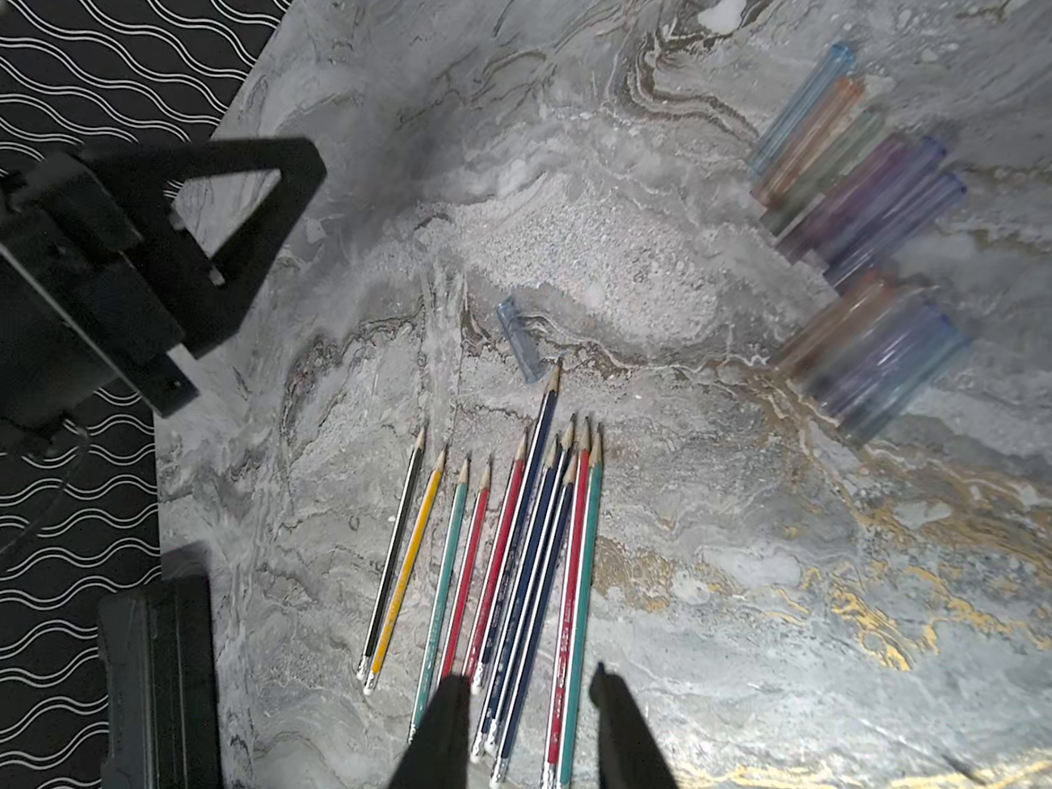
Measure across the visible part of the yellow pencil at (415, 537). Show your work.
Real span ≈ 17.8 cm
Edge pixels: (367, 694), (444, 448)
Span in the image = √((444 − 367)² + (694 − 448)²) = 258 px
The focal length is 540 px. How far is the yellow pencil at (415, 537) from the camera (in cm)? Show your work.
Depth = focal length × real span ÷ span in the image = 540 × 17.8 ÷ 258 = 37.3 cm
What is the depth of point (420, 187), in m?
0.371
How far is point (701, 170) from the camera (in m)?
0.239
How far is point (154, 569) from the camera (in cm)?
74.6
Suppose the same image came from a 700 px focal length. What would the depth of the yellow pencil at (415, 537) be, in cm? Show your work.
Depth = focal length × real span ÷ span in the image = 700 × 17.8 ÷ 258 = 48.3 cm
